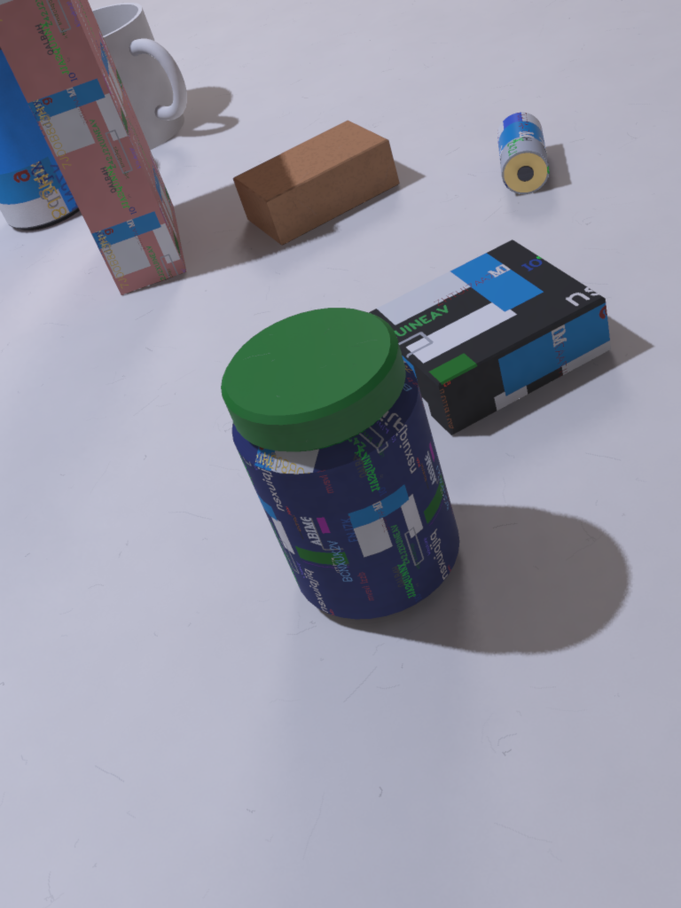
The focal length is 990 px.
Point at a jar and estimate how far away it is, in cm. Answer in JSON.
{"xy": [343, 461], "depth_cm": 30.4}
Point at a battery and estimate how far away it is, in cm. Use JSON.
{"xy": [522, 153], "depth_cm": 53.8}
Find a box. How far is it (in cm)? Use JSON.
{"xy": [495, 332], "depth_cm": 41.8}
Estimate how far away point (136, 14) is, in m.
0.719
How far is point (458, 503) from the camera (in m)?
0.391
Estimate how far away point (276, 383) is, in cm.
31.0
